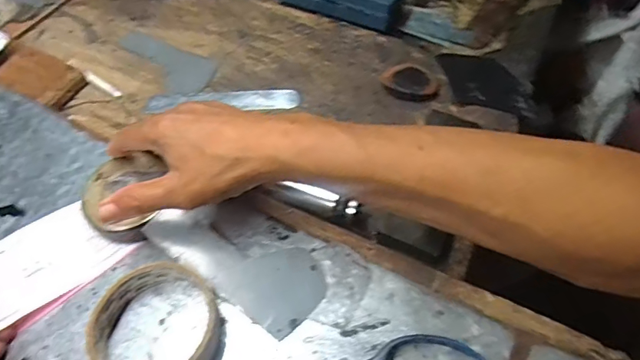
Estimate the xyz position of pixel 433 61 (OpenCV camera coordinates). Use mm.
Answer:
(123, -129, 512)

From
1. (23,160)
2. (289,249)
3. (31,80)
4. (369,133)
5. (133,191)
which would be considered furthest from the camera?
(31,80)

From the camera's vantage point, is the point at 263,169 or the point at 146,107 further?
the point at 146,107

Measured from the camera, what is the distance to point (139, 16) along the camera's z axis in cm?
57.5

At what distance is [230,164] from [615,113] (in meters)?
0.721

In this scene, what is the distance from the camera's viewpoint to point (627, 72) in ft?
2.353

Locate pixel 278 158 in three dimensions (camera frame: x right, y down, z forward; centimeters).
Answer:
(-2.5, -1.3, 28.4)

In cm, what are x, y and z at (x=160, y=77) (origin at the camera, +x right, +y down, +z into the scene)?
(-17.8, -11.4, 51.2)

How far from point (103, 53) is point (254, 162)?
1.149ft

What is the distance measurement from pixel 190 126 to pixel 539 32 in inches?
18.04

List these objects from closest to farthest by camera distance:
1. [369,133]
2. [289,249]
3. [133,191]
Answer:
[369,133] < [133,191] < [289,249]

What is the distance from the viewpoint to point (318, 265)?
1.110 feet

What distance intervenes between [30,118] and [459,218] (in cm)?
40.7

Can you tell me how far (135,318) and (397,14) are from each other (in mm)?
464

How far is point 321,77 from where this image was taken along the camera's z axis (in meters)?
0.505

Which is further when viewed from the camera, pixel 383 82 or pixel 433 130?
pixel 383 82

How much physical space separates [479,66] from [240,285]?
34.0 cm

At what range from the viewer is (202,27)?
0.555 meters

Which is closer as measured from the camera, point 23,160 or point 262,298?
point 262,298

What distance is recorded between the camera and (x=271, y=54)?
1.730 feet

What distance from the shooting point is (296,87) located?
49.6cm

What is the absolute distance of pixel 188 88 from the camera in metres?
0.497

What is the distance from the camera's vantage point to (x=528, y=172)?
0.252 m
